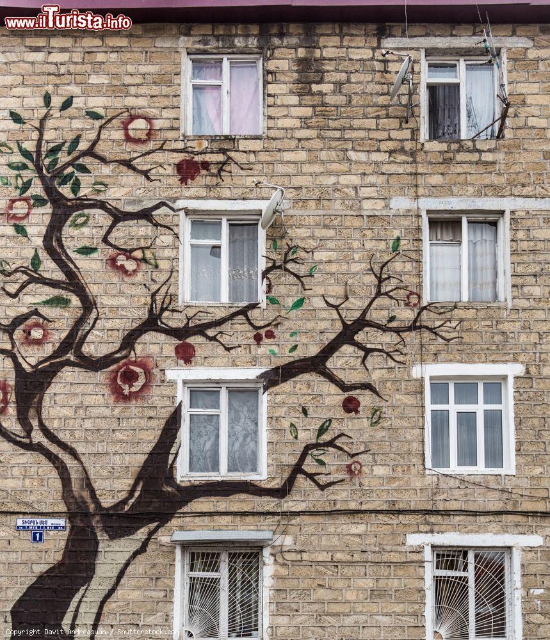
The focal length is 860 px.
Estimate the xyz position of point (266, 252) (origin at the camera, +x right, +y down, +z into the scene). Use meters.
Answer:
(-0.12, -0.92, 11.65)

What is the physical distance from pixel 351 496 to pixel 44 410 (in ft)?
13.7

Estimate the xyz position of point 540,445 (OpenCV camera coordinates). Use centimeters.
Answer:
(343, 163, 1112)

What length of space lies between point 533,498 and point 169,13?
819 cm

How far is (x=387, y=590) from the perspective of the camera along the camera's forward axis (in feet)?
35.6

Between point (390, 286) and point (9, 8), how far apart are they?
652 cm

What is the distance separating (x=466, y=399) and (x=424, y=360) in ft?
2.60

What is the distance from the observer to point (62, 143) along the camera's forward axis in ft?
39.0

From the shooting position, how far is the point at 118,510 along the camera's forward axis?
1106 cm

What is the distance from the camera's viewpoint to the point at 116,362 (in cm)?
1137

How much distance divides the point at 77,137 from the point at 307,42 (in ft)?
11.4

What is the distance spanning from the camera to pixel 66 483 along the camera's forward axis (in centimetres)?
1114

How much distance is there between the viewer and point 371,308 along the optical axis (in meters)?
11.5

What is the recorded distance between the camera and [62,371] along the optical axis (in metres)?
11.4

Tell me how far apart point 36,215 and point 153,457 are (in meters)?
3.69

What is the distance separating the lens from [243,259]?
38.8 ft

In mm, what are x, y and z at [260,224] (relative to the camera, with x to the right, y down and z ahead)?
(-193, -1309, 11734)

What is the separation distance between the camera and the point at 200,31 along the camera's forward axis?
1212 centimetres
